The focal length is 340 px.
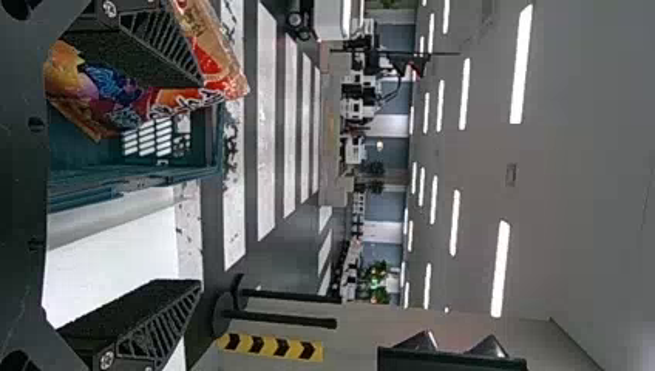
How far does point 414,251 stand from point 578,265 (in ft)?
27.871

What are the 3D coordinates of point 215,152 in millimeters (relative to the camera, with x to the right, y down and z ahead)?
(-149, -42, 445)

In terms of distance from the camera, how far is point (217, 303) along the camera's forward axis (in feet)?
7.872

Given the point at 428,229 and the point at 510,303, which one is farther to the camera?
the point at 428,229

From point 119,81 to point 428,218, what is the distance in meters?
9.252

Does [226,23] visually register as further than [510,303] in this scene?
No

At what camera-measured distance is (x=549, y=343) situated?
2514 millimetres

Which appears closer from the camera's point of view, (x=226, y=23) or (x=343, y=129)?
(x=226, y=23)

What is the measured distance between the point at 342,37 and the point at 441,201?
4798 millimetres

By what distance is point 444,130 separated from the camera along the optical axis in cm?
766.2

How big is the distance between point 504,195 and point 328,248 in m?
5.123

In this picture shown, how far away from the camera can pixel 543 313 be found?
3011mm

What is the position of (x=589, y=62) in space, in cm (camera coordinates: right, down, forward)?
(200.1, -92.9, 253.8)

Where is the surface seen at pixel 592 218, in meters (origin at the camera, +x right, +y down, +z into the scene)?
(1.917, 0.253, 2.403)

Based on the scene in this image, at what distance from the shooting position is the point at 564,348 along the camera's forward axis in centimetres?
245.7

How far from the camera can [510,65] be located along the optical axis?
4054 millimetres

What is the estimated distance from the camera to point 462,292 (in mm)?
5539

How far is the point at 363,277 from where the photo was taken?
10.654 metres

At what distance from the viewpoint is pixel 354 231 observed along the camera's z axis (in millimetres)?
14341

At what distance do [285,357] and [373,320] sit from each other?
0.820 metres

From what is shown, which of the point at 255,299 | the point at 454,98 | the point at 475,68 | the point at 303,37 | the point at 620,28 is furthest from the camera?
the point at 454,98

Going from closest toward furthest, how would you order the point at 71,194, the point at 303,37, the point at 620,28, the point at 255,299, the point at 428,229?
1. the point at 71,194
2. the point at 620,28
3. the point at 255,299
4. the point at 303,37
5. the point at 428,229

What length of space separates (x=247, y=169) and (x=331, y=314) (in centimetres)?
146.9
